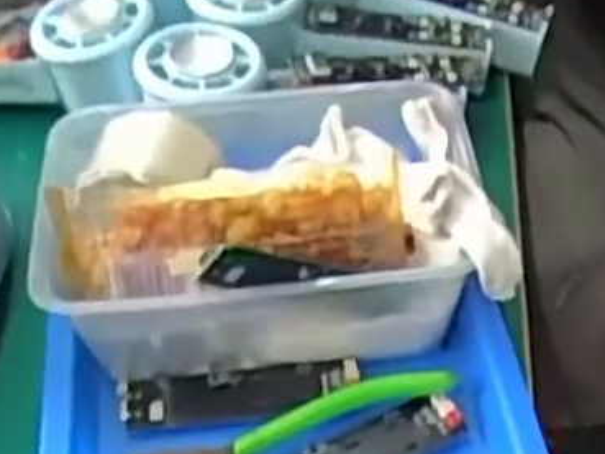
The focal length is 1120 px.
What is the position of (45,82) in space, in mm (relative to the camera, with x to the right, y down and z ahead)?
(-125, -70, 546)

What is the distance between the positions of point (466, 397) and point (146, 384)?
123 millimetres

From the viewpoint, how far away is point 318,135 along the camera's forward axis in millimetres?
463

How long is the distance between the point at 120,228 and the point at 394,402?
0.392ft

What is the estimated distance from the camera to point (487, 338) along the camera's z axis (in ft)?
1.330

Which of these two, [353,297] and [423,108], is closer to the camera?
[353,297]

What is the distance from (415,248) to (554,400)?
1.178ft

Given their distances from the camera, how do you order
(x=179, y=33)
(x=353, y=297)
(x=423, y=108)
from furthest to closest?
(x=179, y=33) > (x=423, y=108) > (x=353, y=297)

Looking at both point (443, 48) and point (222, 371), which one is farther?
point (443, 48)

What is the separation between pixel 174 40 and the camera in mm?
507

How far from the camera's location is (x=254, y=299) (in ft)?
1.280

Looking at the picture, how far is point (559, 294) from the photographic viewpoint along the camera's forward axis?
69.7cm

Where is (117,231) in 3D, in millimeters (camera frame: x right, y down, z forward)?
(-66, 2, 402)

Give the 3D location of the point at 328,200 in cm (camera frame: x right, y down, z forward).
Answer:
(0.9, -0.9, 40.1)

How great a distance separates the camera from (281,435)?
40.3 cm

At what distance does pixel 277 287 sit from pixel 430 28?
220 millimetres

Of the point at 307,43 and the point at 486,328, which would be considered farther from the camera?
the point at 307,43

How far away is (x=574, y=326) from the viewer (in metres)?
0.708

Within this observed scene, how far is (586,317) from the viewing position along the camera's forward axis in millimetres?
710

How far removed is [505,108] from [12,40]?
25.4 cm

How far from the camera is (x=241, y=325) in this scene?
1.356 feet

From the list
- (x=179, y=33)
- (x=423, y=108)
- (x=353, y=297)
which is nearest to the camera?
(x=353, y=297)

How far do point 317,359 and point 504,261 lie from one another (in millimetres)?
88
